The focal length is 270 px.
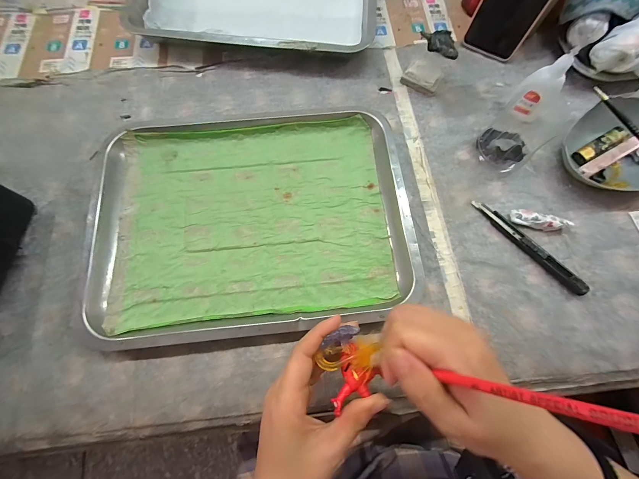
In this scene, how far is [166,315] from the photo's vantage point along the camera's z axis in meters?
0.284

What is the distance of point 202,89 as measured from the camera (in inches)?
14.93

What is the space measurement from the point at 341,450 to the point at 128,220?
31.7 cm

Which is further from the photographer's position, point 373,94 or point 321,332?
point 373,94

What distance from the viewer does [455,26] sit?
0.425 m

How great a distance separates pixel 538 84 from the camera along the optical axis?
0.327m

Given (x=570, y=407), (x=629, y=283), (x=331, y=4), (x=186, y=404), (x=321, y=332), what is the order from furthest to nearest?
(x=331, y=4)
(x=629, y=283)
(x=186, y=404)
(x=321, y=332)
(x=570, y=407)

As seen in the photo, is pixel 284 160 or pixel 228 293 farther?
pixel 284 160

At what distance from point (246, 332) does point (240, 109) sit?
0.953 feet

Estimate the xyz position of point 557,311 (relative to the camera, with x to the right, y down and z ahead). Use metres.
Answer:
(0.256, 0.077, 0.292)

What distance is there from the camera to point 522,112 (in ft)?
1.166

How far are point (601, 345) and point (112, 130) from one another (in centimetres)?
61.9

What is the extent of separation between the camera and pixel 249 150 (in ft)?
1.136

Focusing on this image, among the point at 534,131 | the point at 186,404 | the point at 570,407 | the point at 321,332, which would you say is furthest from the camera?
the point at 534,131

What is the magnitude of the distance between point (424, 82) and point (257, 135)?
24.1cm

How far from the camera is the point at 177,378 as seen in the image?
0.877ft

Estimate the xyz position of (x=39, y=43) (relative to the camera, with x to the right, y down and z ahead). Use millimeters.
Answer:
(-413, -289, 400)

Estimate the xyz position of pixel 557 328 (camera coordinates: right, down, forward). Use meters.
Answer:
(0.251, 0.094, 0.285)

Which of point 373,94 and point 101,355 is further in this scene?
point 373,94

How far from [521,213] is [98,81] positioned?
0.582m

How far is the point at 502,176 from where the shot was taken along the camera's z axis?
0.345m

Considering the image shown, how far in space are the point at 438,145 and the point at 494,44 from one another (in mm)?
264

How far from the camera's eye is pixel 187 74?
38.4 cm
